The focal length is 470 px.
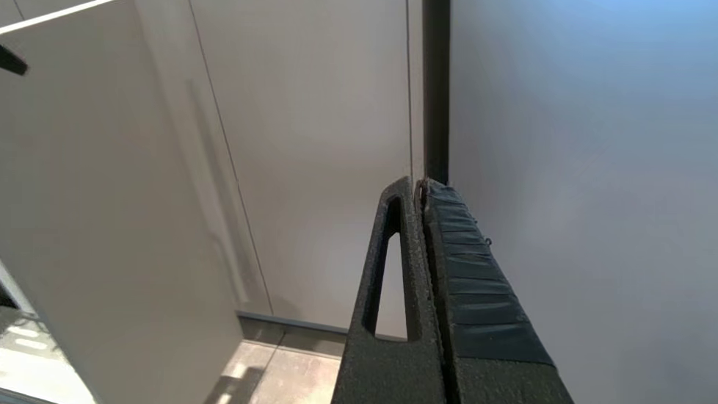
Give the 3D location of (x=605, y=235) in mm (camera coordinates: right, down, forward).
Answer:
(306, 41, 571)

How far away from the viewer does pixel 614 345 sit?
26.04 inches

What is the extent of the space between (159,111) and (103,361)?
32.3 cm

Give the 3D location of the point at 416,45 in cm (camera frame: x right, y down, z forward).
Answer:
(7.3, -19.8, 60.0)

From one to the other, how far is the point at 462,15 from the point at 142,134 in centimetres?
41.3

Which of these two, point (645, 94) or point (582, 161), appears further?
point (582, 161)

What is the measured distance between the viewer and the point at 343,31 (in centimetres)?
61.8

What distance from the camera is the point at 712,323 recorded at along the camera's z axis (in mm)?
592

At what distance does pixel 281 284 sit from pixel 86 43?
0.55 m

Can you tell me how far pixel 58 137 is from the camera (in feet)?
1.63

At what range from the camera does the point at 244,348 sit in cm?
104.4

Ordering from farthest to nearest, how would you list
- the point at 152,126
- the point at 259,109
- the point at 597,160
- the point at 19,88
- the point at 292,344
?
the point at 292,344 > the point at 259,109 > the point at 152,126 > the point at 597,160 > the point at 19,88

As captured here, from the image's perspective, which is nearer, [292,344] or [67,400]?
[67,400]

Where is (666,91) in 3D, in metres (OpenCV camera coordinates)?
(0.314, -0.113, 0.466)

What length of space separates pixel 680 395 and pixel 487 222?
41.7 cm

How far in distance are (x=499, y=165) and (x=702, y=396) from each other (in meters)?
0.49

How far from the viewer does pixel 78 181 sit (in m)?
0.53

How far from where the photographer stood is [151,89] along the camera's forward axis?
61.6 cm

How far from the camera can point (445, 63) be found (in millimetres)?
533

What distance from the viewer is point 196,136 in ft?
2.58

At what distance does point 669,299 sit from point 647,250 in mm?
87

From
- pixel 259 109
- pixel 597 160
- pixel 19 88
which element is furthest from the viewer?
pixel 259 109

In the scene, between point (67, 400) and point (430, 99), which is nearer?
point (430, 99)
